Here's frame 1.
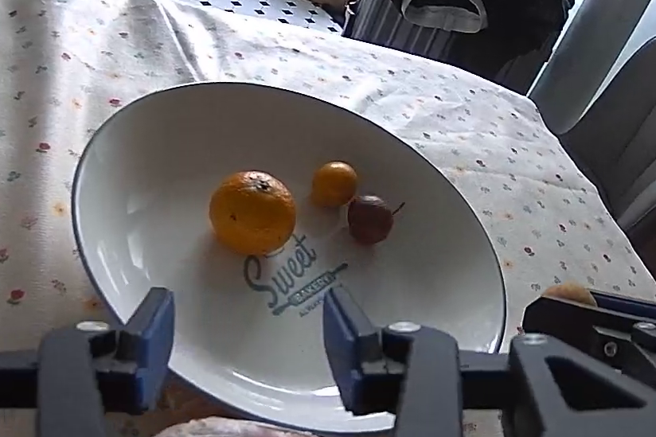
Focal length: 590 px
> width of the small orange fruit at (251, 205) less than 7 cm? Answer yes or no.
yes
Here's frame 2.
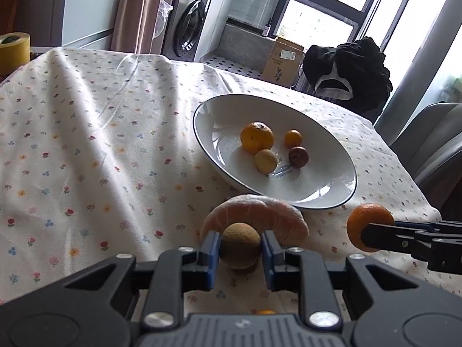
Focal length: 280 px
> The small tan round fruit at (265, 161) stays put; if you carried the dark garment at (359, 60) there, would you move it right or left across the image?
left
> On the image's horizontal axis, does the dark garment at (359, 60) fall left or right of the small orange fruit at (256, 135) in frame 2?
right
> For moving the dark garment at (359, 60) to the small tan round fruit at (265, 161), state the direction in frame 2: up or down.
down
